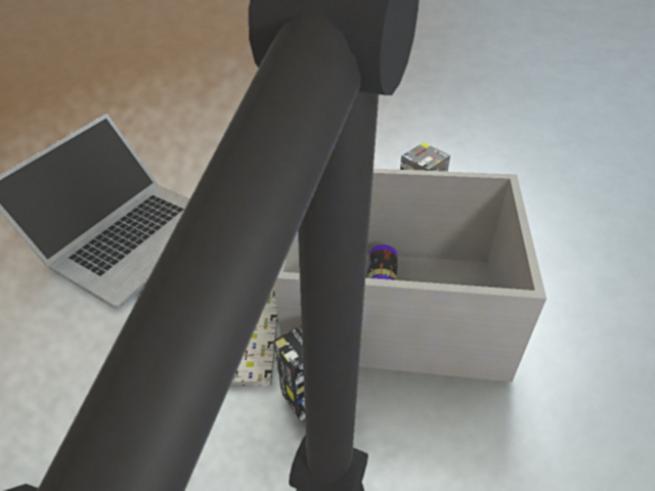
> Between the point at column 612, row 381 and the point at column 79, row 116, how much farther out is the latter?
Roughly 716 mm.
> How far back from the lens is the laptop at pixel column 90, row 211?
1201 mm.
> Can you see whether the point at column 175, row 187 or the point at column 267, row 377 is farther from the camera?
It's the point at column 175, row 187.
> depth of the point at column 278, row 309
I'd say 851 mm.
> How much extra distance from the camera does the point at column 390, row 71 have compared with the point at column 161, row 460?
Something like 102 mm.
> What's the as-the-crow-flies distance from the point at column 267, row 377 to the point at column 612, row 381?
About 588 mm apart.
